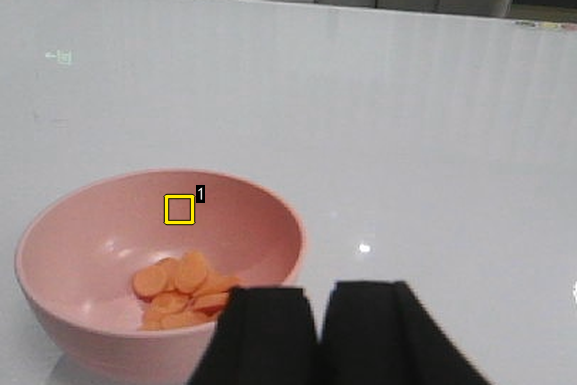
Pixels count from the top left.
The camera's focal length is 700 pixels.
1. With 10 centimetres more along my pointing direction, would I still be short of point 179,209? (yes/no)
Yes.
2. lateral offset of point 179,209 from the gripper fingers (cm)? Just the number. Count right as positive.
-7.5
